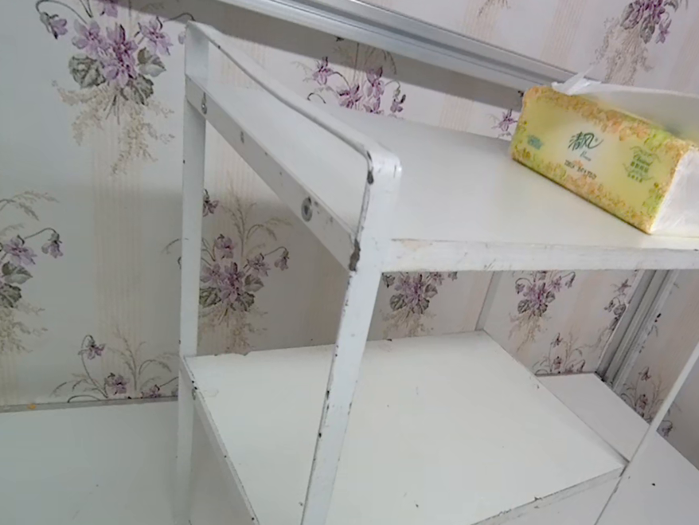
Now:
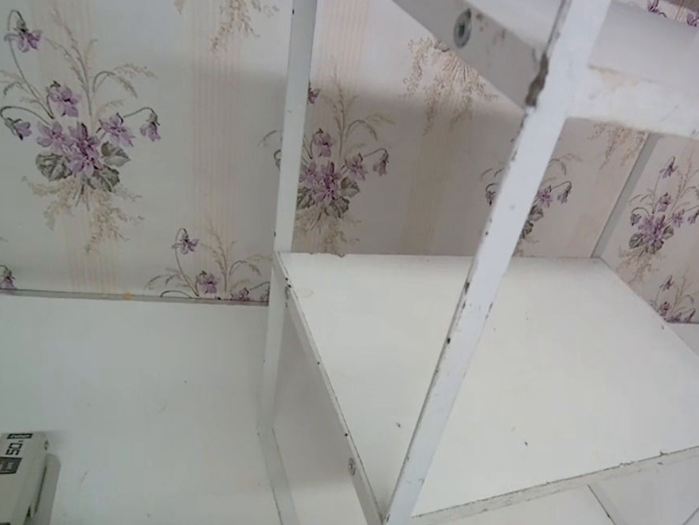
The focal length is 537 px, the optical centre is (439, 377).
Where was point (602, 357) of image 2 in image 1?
[484, 420]
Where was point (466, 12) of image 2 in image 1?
[308, 198]
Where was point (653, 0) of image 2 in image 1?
[507, 111]
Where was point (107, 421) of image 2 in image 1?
out of view
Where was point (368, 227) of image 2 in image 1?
[273, 318]
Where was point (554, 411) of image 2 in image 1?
[442, 473]
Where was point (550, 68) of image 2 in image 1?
[361, 247]
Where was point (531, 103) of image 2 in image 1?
[352, 268]
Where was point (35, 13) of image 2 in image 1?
out of view
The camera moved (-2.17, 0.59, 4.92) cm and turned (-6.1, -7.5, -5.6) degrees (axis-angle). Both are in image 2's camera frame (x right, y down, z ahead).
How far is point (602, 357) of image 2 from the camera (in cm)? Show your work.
Match in image 1: (484, 420)
Lens distortion: small
Without the rotation = (484, 420) rotated by (6.1, 7.5, 5.6) degrees = (554, 371)
Parallax in x = 554 - 602 = -48 px
Pixels from centre = 554 - 439 = 115 px
Depth = (focal length * move right - pixels from centre * move ahead) / parallax = (537 * (-2.17) - 115 * 4.92) / (-48) = (-1165.29 - 565.8) / (-48) = -1731.09 / (-48) = 36.1 cm
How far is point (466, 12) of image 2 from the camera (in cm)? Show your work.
Match in image 1: (308, 198)
Lens distortion: small, but non-square pixels can throw off triangulation
Estimated depth ≈ 13.8 cm
